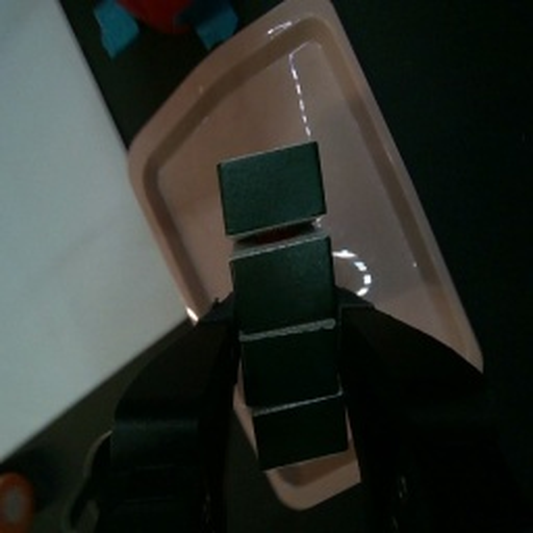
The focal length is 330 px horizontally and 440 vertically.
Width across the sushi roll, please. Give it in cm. about 3.1 centimeters
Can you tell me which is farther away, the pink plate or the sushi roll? the pink plate
